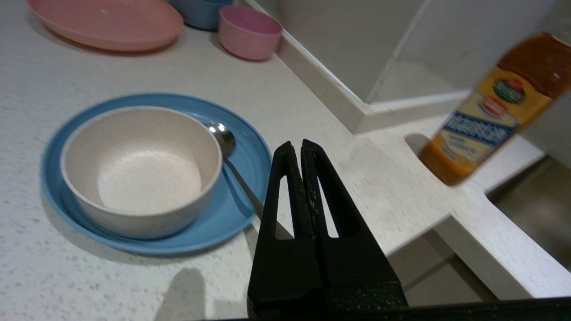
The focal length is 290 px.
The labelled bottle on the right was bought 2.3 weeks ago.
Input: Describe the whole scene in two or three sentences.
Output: A pale speckled countertop holds a cream bowl and a metal utensil on a plate, with more colourful dishes behind them. A labelled bottle stands near the counter's edge on the right. Black gripper fingers reach in from the bottom of the view.
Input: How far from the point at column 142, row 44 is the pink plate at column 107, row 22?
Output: 10 cm
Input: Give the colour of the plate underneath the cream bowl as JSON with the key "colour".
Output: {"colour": "blue"}
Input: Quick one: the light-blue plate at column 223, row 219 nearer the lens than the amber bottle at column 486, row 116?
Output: Yes
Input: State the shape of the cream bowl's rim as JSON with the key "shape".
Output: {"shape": "round"}
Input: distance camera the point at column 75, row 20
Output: 42 cm
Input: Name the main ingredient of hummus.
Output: Chickpeas
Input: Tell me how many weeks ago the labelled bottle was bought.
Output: 2.3 weeks ago
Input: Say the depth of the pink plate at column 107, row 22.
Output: 45 cm
